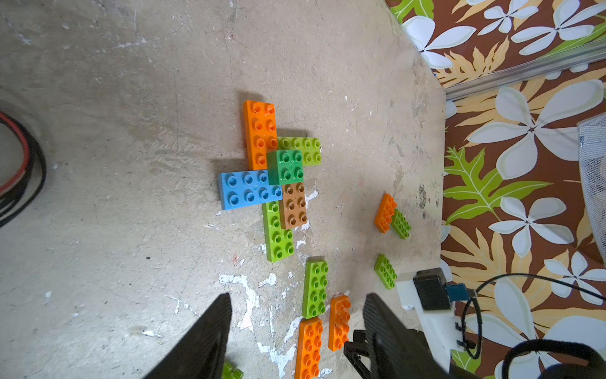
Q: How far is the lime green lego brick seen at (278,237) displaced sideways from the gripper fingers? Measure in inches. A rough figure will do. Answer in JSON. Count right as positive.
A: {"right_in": -1}
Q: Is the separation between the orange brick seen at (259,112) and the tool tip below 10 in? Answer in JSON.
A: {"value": true}
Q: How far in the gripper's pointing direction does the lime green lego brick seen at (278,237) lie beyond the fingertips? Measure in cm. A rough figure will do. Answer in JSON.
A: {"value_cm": 12}
